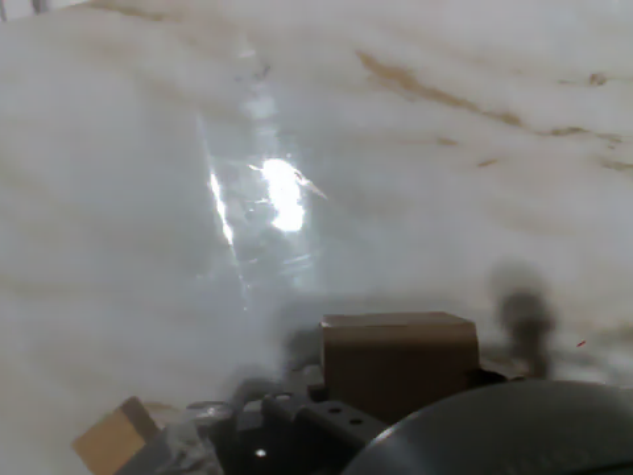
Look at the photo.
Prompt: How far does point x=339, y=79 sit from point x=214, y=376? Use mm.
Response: 170

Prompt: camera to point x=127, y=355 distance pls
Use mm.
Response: 309

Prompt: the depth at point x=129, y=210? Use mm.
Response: 312

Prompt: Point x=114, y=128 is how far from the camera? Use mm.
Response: 313

